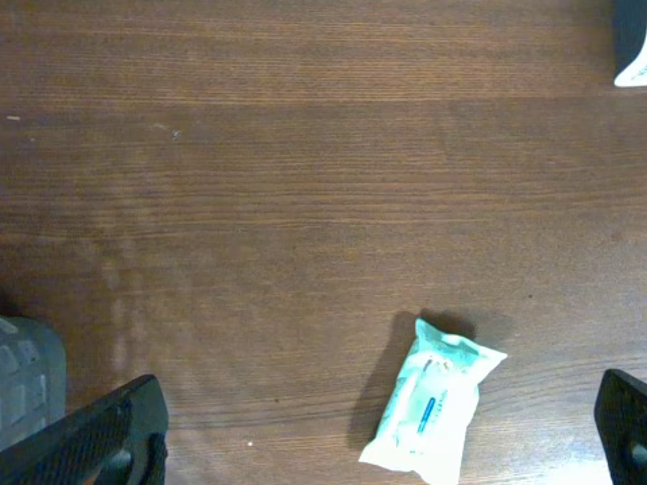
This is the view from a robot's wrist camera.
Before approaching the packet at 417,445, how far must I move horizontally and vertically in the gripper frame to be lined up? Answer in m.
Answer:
In the gripper's frame, pointing the fingers straight at the packet at 417,445 calls for a shift of 0.027 m right and 0.225 m down.
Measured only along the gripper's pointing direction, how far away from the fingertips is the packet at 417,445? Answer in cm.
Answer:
In the gripper's forward direction, the gap from the tips to the packet at 417,445 measures 17.0 cm.
